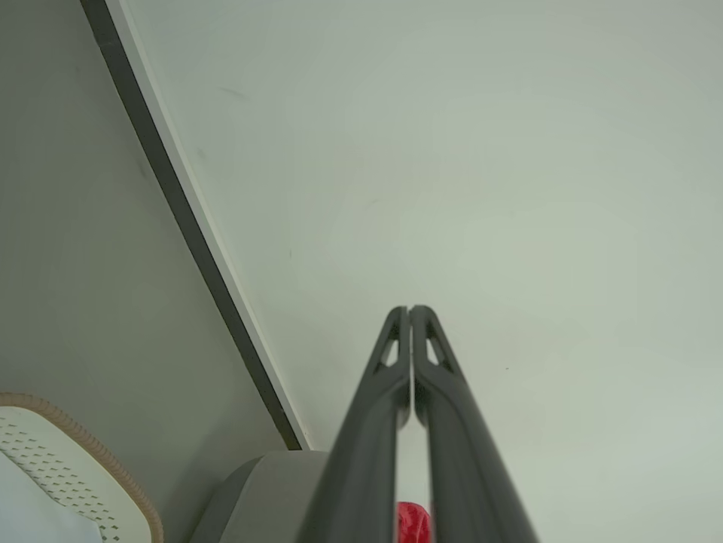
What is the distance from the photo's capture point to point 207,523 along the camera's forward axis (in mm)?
631

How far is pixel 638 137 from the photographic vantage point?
51.7cm

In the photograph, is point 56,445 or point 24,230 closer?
point 56,445

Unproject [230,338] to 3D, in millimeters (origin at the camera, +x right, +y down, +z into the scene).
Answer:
(-288, 149, 839)

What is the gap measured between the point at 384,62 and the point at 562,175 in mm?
327

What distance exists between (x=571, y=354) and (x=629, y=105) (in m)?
0.478

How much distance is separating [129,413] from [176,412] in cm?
10.0

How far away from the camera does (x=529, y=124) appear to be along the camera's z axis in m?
0.542

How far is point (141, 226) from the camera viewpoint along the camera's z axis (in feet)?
2.129

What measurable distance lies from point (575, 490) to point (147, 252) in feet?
3.867

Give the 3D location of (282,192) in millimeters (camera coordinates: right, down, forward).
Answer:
(-137, -137, 664)

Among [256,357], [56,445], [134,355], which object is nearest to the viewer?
[56,445]

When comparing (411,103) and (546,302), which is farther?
(546,302)

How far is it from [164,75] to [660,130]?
2.527 feet

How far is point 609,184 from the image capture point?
55.6cm

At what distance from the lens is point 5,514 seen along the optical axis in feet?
1.211

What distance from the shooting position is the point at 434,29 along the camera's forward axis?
51.1 cm

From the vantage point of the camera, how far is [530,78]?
514 millimetres

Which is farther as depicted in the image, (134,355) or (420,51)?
(134,355)

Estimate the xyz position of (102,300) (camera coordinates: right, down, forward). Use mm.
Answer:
(-378, 43, 566)

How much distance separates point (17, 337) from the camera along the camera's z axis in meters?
0.453

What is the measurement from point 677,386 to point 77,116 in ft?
3.961

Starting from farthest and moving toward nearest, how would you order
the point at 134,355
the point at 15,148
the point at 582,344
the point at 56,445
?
the point at 582,344, the point at 134,355, the point at 15,148, the point at 56,445
